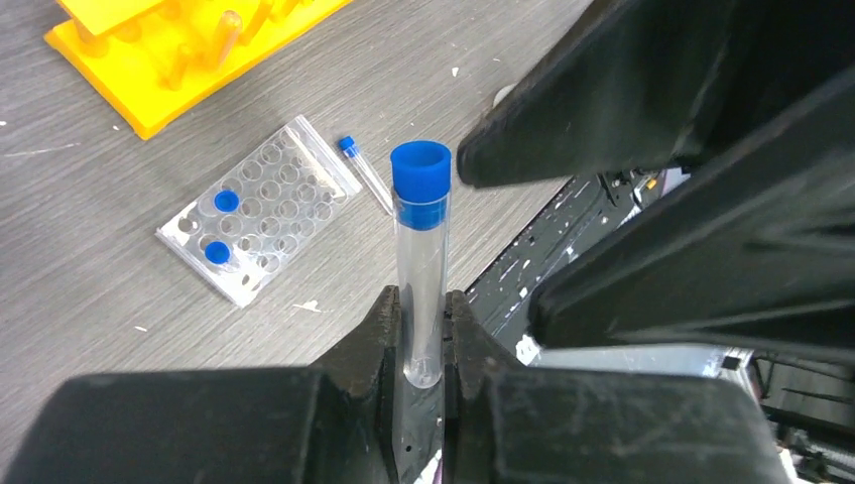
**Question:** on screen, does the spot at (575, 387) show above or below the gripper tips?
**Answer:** Below

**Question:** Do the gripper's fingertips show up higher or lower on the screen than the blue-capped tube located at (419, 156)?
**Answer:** Lower

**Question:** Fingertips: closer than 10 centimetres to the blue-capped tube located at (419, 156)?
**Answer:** Yes

